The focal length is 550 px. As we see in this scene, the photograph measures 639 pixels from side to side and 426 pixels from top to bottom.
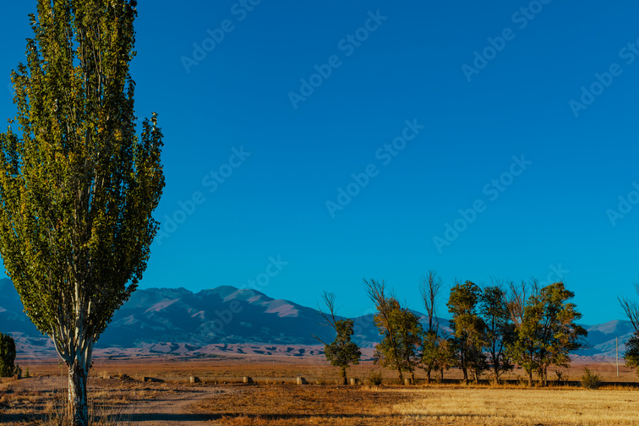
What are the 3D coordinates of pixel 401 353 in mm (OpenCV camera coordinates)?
(8893, 15503, 62317)

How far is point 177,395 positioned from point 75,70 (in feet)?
89.4

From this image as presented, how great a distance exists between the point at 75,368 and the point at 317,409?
50.0ft

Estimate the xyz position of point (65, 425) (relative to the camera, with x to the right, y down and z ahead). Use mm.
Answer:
(-8322, 6957, 17724)

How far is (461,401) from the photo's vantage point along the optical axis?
36099 mm

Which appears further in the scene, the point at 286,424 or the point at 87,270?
the point at 286,424

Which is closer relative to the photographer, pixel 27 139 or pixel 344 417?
pixel 27 139

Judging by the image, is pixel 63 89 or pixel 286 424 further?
pixel 286 424

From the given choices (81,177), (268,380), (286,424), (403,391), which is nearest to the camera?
(81,177)

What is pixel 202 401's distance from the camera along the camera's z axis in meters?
34.9

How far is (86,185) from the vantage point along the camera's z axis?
720 inches

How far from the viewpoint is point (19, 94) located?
18487 mm

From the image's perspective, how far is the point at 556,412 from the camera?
99.2 feet

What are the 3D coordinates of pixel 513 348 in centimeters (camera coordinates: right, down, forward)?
(2029, 1423, 6027)

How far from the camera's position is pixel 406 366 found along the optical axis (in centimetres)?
6187

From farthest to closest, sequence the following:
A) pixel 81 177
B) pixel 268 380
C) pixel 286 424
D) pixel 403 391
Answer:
pixel 268 380 > pixel 403 391 > pixel 286 424 > pixel 81 177

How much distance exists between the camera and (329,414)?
27.8 metres

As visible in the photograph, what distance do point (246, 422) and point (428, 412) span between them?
10819 mm

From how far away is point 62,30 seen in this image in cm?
1906

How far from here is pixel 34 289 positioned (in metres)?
18.1

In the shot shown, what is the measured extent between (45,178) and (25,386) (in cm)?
2766

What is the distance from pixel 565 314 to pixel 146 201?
5238 cm

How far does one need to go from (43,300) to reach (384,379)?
56.4m
